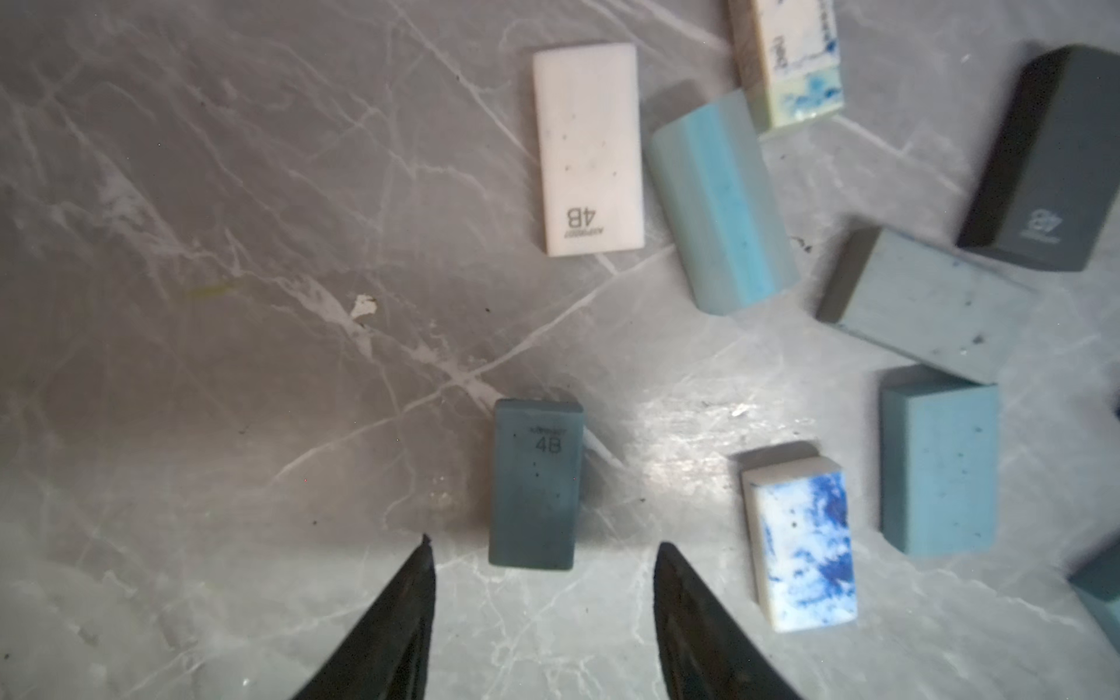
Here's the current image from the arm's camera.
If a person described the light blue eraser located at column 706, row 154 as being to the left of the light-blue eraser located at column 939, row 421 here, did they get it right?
Yes
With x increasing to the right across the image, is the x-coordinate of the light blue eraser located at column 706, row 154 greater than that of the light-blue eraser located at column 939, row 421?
No
